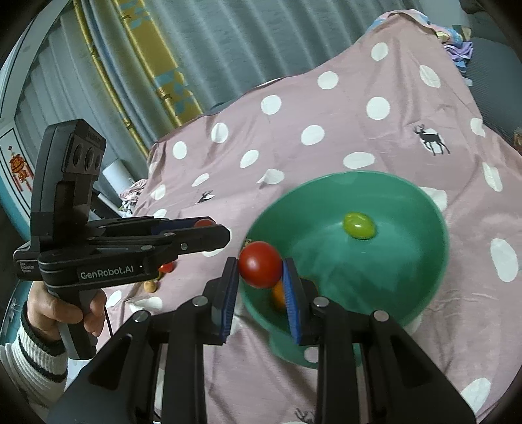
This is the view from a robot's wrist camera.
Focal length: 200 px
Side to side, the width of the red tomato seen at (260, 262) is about 2.6 cm.
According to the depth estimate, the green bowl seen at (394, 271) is 18.2 cm from the camera.
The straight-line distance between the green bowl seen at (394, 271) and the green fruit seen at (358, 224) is 7.6 cm.
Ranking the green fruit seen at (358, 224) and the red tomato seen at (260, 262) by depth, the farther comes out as the green fruit.
